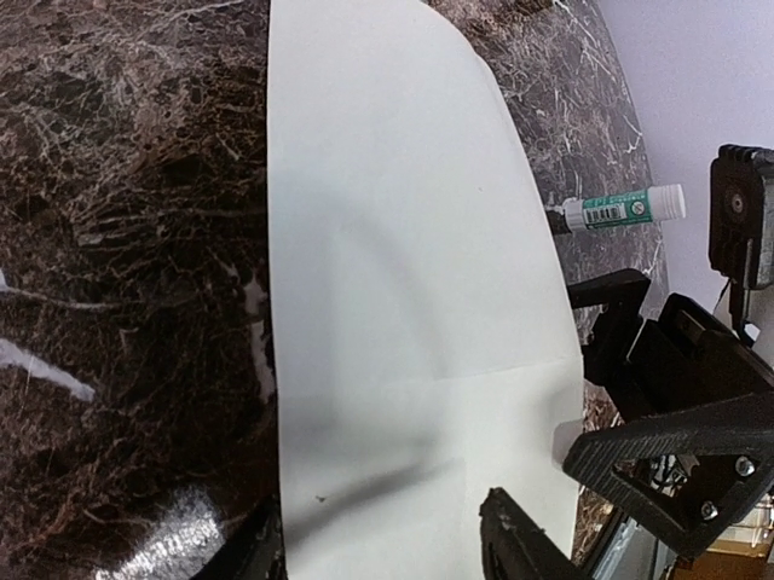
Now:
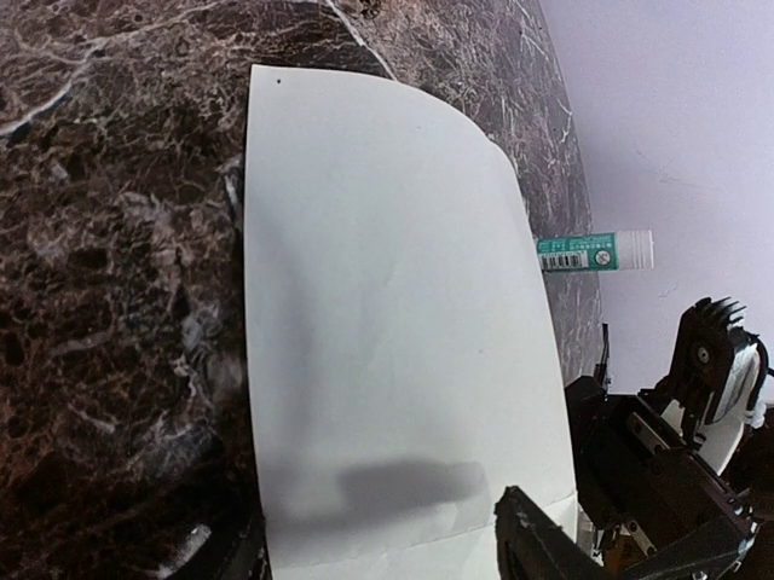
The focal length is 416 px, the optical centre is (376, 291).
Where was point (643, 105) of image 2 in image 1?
[710, 127]
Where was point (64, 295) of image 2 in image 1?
[232, 82]
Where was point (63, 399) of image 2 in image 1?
[215, 129]
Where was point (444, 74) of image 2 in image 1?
[496, 54]
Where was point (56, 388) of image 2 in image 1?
[213, 122]
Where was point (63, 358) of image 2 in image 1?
[222, 110]
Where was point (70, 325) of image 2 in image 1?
[231, 97]
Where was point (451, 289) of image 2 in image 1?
[490, 184]
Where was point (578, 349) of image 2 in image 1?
hidden
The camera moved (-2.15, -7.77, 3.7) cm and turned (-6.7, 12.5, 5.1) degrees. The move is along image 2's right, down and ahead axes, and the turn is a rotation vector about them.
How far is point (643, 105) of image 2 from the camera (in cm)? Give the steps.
Same point in image 1: (710, 127)
Lens distortion: too large to triangulate
Depth by eye ≈ 53.2 cm
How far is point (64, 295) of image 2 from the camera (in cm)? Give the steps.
Same point in image 1: (232, 82)
Lens distortion: too large to triangulate
Depth by eye ≈ 6.2 cm
